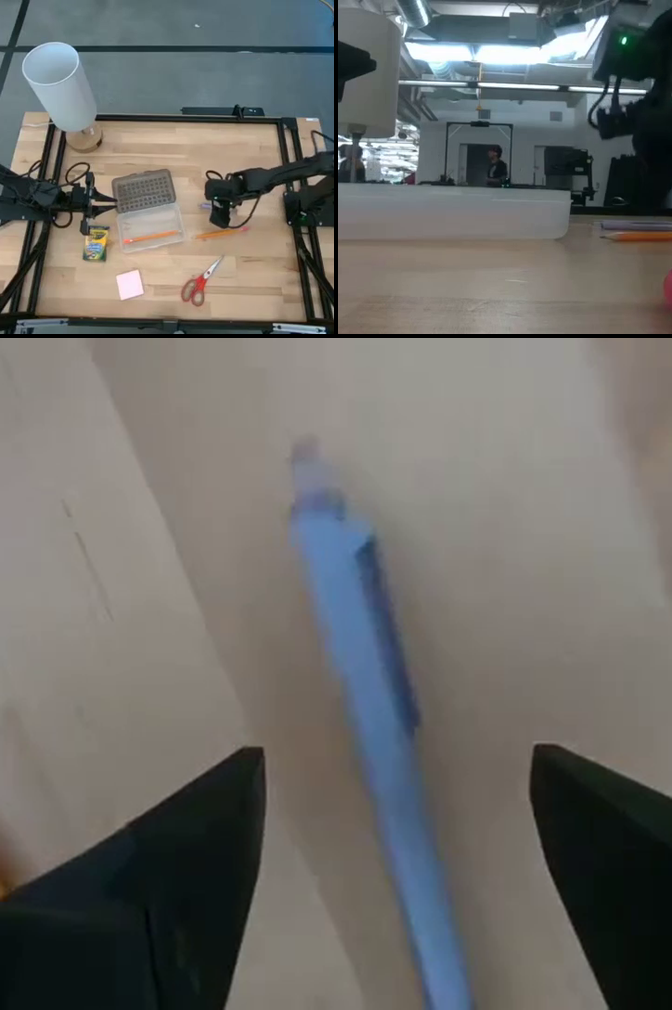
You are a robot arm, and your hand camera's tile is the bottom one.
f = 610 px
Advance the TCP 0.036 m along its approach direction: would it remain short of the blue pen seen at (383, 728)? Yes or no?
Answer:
No.
